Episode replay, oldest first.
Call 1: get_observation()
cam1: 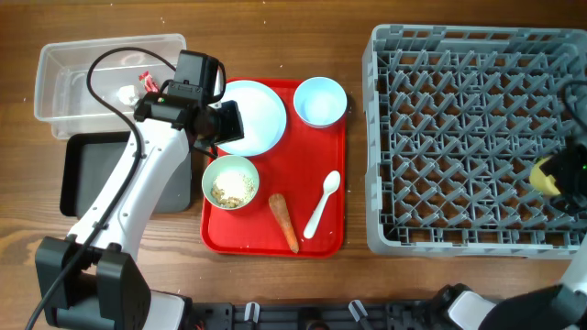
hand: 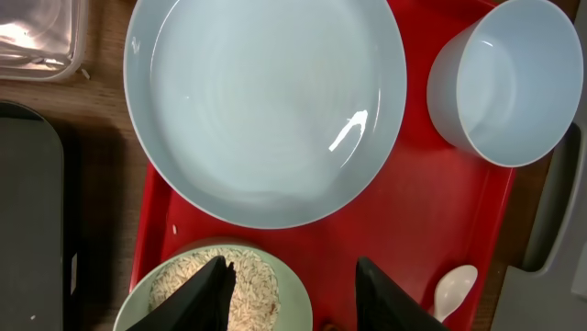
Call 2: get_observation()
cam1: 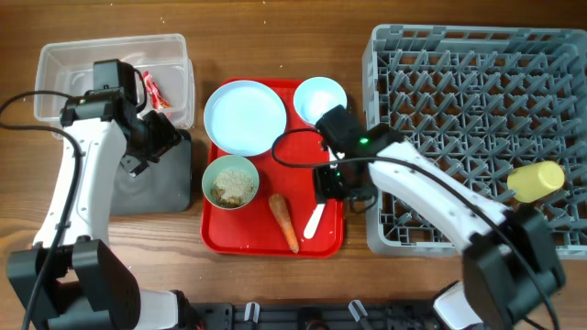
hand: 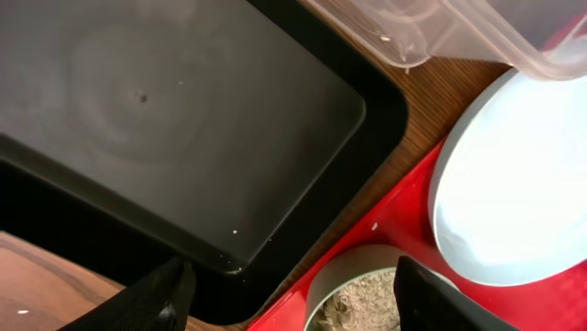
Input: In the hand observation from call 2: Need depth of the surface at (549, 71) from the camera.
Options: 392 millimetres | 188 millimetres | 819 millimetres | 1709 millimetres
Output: 188 millimetres
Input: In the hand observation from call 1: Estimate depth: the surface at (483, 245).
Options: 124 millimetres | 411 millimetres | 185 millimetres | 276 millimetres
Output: 276 millimetres
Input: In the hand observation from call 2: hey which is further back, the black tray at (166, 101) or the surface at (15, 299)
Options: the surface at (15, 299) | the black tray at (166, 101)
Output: the surface at (15, 299)
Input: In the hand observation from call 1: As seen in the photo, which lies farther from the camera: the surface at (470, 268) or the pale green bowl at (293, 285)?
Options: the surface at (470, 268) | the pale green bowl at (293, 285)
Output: the surface at (470, 268)
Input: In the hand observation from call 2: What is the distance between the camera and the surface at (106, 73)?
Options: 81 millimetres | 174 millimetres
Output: 174 millimetres
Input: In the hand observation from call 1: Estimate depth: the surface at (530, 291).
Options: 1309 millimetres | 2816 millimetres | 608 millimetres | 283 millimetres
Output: 283 millimetres
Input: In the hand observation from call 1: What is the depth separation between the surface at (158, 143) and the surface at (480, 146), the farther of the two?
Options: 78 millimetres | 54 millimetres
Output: 78 millimetres
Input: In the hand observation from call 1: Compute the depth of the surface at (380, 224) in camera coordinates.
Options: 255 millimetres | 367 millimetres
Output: 255 millimetres
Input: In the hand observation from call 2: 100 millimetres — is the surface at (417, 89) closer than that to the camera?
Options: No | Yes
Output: No
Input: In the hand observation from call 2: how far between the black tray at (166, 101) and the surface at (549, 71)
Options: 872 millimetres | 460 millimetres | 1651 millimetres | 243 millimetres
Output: 243 millimetres
